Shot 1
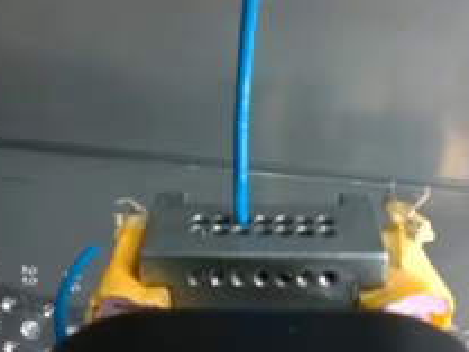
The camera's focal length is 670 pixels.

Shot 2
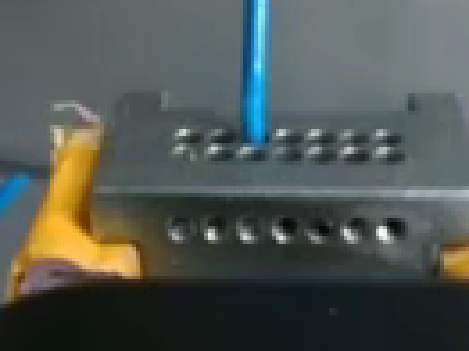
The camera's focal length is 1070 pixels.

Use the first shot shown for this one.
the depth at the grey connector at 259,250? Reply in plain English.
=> It's 11.8cm away.
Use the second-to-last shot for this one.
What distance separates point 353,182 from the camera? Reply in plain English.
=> The depth is 25.2cm.
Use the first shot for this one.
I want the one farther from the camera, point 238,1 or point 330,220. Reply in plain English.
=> Probably point 238,1.
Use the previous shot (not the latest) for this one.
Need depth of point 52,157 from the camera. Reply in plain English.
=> About 29.4cm from the camera.
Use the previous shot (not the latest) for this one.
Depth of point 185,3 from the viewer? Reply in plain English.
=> I'd estimate 26.2cm.
